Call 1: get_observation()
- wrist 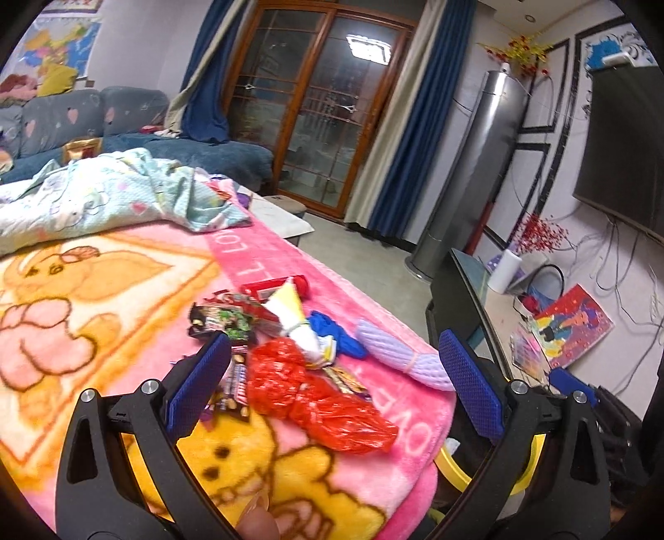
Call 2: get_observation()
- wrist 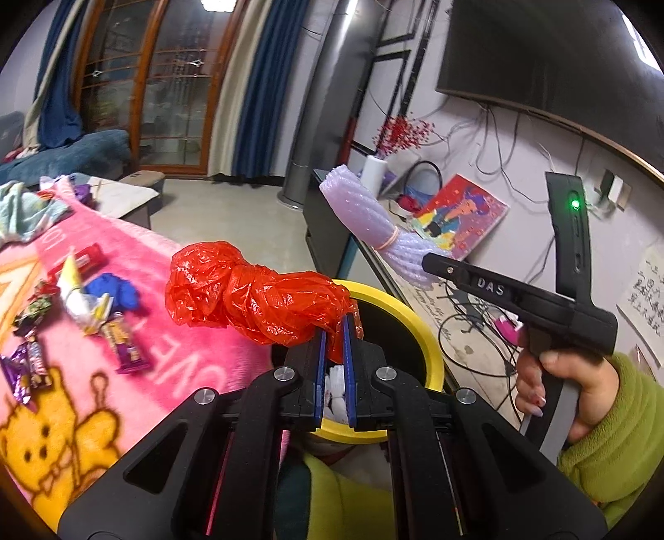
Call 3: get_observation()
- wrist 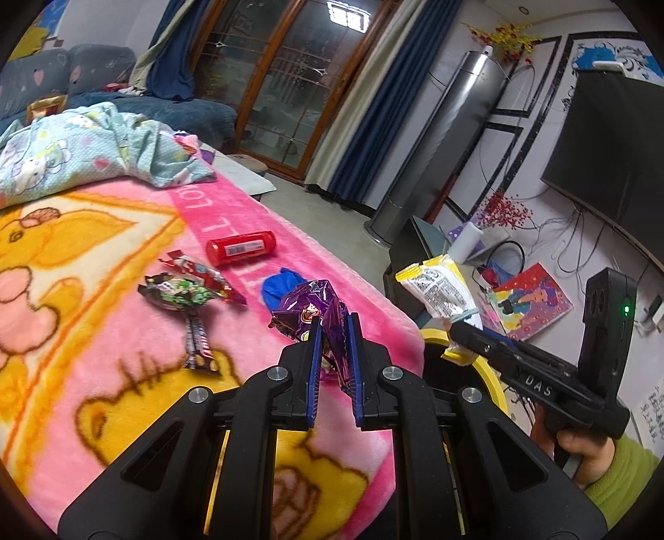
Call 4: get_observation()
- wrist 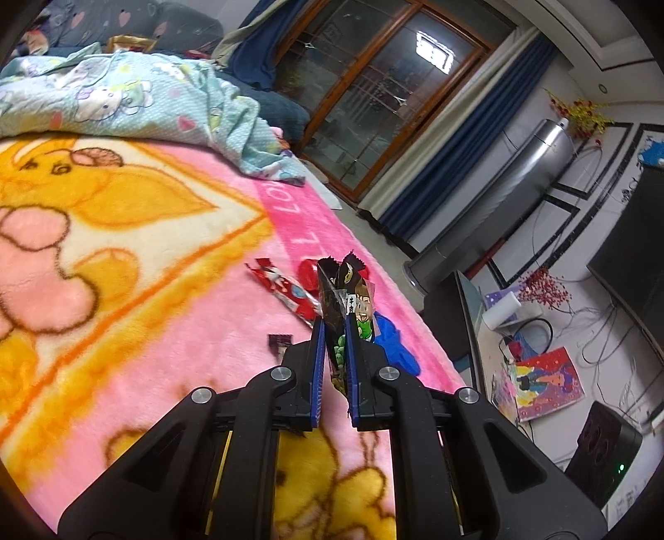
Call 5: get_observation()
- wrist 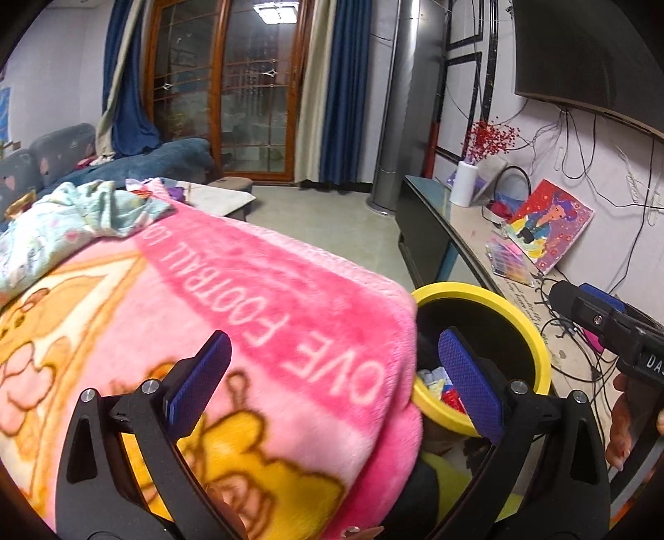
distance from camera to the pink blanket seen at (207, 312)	0.25 metres
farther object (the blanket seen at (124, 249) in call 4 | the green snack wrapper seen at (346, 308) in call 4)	The blanket
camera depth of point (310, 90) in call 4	2.12 metres
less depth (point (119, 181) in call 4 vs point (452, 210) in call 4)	Point (119, 181) in call 4
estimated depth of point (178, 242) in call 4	0.20 metres
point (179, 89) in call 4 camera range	0.27 metres
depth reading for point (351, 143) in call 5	1.95 metres
